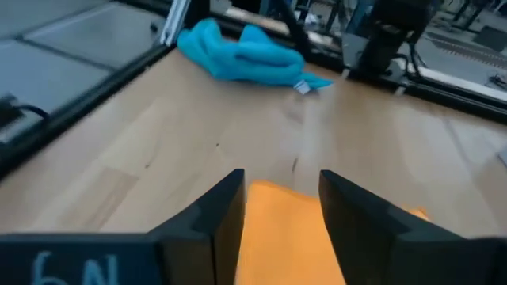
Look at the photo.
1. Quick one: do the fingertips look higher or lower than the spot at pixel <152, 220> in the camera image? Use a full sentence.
The fingertips are higher in the camera image.
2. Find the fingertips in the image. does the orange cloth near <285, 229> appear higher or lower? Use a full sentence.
In the image, the orange cloth near <285, 229> appears lower than the fingertips.
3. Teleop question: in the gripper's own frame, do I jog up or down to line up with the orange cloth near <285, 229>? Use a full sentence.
To aim directly at the orange cloth near <285, 229>, the end effector must shift, in its own frame, down.
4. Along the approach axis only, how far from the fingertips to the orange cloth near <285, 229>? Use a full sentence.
Counting only the direction the gripper points, the orange cloth near <285, 229> is ahead of the jaw tips by 0.09 m.
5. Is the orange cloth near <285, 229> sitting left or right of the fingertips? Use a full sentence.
In the photo, the orange cloth near <285, 229> is found to the right of the gripper.
